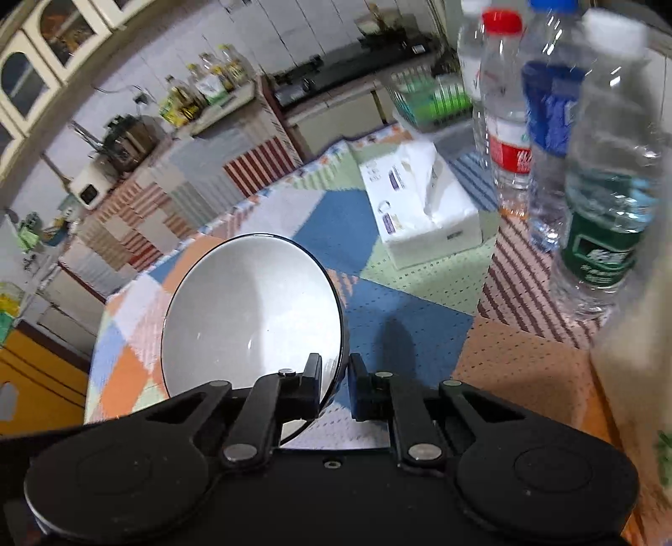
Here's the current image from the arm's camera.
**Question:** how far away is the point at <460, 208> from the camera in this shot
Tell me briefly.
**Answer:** Estimated at 24.9 centimeters.

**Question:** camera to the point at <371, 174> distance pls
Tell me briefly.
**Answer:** 32.2 centimeters from the camera.

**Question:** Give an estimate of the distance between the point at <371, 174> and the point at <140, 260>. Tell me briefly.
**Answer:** 142.9 centimeters

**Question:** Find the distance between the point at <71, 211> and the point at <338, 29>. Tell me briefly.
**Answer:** roughly 171.3 centimeters

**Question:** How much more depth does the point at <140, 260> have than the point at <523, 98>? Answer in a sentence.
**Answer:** Depth difference is 118.4 centimeters.

